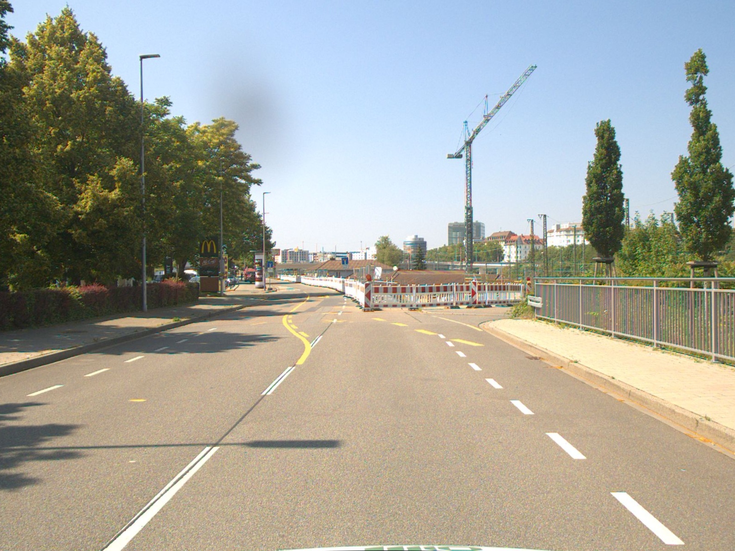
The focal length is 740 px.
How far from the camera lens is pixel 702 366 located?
11.2m

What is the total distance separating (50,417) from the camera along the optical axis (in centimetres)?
862

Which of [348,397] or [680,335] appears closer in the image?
[348,397]

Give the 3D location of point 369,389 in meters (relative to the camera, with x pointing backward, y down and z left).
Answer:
(-10.02, 1.46, -0.02)

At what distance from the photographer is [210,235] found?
58065 millimetres

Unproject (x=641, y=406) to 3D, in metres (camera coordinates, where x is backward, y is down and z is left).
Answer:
(-8.85, 1.50, -3.30)

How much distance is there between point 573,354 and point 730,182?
21.0 ft

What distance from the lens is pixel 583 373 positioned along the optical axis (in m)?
11.6

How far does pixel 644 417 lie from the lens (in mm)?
8070

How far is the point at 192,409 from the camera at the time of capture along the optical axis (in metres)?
8.74

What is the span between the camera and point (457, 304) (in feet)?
112

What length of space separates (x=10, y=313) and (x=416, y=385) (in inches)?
517

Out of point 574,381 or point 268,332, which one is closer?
point 574,381

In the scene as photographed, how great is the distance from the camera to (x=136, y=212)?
1188 inches

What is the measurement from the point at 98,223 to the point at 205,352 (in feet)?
44.9

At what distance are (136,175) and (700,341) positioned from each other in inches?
887

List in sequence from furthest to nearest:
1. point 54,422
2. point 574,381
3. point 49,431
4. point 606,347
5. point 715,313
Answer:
1. point 606,347
2. point 715,313
3. point 574,381
4. point 54,422
5. point 49,431

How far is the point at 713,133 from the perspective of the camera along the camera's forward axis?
53.6 feet

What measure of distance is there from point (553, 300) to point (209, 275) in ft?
136

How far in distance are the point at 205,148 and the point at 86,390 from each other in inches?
1929

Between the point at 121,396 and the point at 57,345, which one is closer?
the point at 121,396

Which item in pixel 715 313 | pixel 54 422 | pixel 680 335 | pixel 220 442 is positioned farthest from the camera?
pixel 680 335

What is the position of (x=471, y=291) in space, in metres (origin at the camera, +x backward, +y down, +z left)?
(-34.17, 0.71, -4.81)
